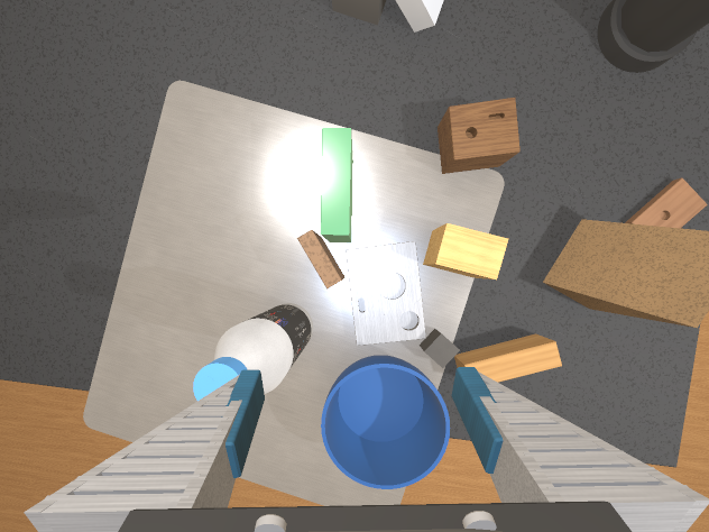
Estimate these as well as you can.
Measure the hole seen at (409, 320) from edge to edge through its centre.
0.9in
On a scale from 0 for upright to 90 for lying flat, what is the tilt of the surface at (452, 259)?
90 degrees
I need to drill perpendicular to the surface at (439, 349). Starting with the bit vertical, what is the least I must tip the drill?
0 degrees
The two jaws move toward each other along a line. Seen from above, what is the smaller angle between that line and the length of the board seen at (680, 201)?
43 degrees
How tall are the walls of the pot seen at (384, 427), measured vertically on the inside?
2.3in
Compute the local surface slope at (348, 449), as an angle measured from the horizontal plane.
81 degrees
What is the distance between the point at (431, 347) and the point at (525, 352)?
3.8in
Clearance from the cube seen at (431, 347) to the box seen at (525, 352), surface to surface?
0.4in
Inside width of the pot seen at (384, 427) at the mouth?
4.7in
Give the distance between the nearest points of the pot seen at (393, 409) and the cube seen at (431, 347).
0.7in
